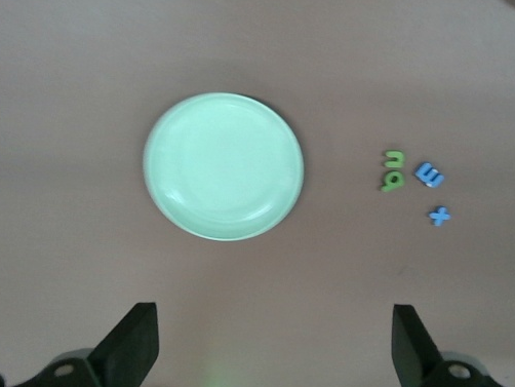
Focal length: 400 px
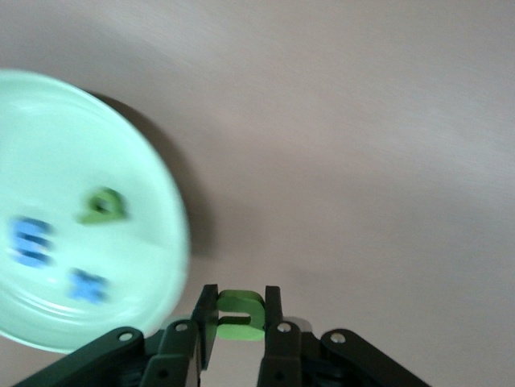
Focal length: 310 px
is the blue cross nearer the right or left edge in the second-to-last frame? right
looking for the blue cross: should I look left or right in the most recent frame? left
